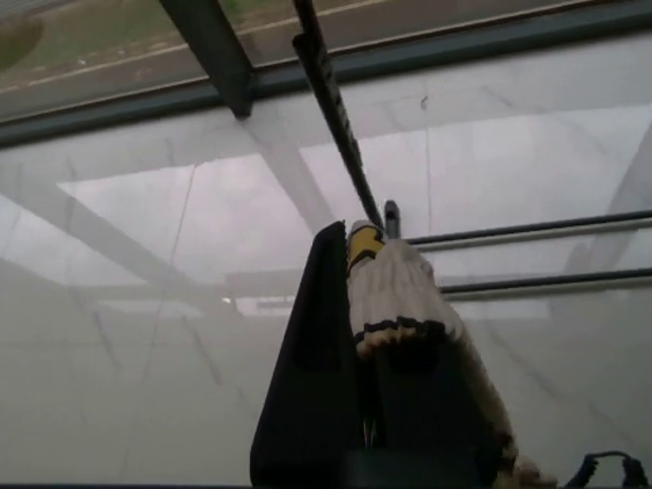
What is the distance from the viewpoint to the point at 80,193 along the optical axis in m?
1.58

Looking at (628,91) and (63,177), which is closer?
(628,91)

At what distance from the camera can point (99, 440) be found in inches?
44.44

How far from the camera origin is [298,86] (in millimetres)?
1484

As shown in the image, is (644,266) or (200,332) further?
(200,332)

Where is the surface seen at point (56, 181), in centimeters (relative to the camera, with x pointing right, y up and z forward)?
(-104.2, 24.4, 165.1)

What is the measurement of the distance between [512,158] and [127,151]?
4.308ft

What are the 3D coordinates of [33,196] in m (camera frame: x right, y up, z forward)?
(-1.136, 0.187, 1.653)

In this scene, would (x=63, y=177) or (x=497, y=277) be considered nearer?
(x=497, y=277)

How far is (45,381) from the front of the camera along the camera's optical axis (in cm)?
125.7

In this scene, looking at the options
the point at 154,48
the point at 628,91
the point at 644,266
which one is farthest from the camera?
the point at 154,48

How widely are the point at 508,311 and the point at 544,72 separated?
2.356ft

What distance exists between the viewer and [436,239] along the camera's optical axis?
113.7 cm

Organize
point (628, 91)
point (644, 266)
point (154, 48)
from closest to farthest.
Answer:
1. point (644, 266)
2. point (628, 91)
3. point (154, 48)

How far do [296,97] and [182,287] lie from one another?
738mm

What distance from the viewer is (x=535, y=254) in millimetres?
1075

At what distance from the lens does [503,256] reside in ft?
3.59

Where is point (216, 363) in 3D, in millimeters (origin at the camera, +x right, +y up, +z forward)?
(-291, -315, 1154)

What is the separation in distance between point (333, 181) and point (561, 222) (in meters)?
0.61

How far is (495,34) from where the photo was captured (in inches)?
51.47

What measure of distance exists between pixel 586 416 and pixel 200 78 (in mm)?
1519

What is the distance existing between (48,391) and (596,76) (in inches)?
70.20

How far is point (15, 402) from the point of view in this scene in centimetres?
124.6
